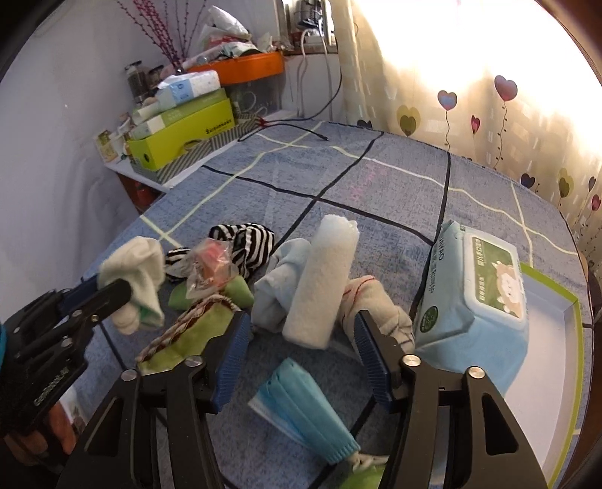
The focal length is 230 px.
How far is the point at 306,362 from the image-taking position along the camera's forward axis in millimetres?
178

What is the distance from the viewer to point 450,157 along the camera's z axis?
380 millimetres

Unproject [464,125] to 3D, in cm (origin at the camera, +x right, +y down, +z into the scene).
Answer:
(37.2, -29.4, 36.2)

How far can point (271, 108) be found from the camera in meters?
0.639

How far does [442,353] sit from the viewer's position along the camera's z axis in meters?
0.127

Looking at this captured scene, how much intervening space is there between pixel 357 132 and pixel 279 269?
423 millimetres

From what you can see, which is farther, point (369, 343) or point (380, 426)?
point (380, 426)

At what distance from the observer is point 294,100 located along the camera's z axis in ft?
2.082

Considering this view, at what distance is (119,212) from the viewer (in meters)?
0.847

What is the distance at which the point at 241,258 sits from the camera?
8.63 inches

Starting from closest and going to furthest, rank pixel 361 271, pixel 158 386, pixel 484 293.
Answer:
pixel 158 386, pixel 484 293, pixel 361 271

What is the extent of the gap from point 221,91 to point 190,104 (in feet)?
0.333

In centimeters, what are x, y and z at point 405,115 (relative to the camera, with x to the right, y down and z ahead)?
(24.3, -32.4, 42.3)

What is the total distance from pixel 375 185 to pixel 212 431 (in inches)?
14.25

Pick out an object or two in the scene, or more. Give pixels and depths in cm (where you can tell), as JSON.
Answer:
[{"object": "zebra-striped cloth", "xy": [248, 240], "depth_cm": 21.9}, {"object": "rolled white towel", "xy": [323, 286], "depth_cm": 16.6}, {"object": "blue face mask", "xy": [301, 409], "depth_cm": 12.8}, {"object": "wet wipes pack", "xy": [478, 301], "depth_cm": 12.0}, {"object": "green cloth", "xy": [187, 331], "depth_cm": 16.3}, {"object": "black cable", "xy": [320, 135]}]

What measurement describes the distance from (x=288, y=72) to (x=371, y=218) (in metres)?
0.608

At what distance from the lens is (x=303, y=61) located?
0.508 metres

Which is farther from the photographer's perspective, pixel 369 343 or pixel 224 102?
pixel 224 102
